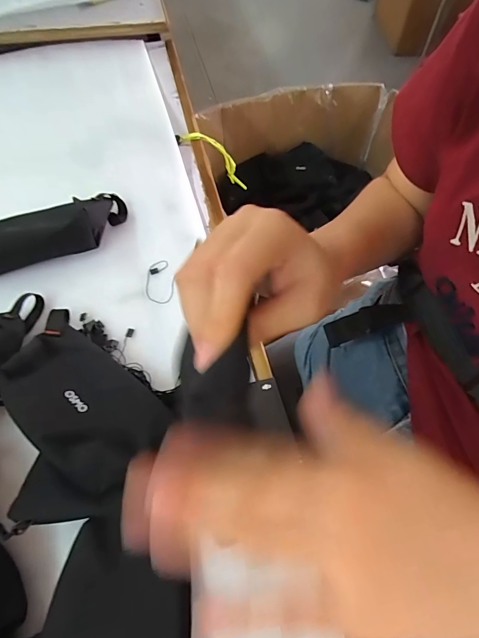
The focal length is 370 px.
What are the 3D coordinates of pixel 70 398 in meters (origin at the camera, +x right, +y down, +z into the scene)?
(-0.154, 0.072, 0.354)

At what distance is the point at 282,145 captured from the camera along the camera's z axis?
104.0cm

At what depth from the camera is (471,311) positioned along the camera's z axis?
0.761ft

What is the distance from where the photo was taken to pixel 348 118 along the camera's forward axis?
1024 mm

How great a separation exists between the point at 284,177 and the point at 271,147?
4.39 inches

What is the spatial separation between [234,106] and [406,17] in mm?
2004

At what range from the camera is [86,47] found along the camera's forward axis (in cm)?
67.8

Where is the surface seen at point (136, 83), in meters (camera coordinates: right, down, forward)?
(-0.190, -0.441, 0.679)

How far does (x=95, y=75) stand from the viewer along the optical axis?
2.185ft

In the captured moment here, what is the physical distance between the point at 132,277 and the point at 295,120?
78.2cm

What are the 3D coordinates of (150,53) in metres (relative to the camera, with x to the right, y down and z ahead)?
(-0.169, -0.511, 0.694)

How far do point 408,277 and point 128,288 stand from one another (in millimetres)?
325

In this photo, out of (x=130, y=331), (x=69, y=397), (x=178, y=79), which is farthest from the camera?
(x=178, y=79)

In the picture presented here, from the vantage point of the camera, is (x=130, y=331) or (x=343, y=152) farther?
(x=343, y=152)

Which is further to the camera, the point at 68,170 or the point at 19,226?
the point at 68,170

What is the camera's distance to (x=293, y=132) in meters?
1.02

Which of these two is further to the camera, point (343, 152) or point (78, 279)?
point (343, 152)

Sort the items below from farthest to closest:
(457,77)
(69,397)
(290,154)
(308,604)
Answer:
1. (290,154)
2. (69,397)
3. (457,77)
4. (308,604)

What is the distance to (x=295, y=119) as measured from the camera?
39.06 inches

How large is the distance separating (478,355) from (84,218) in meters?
0.43

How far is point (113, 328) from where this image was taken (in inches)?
17.13

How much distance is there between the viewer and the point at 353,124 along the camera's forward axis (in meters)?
1.04

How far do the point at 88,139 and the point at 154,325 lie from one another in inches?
18.68
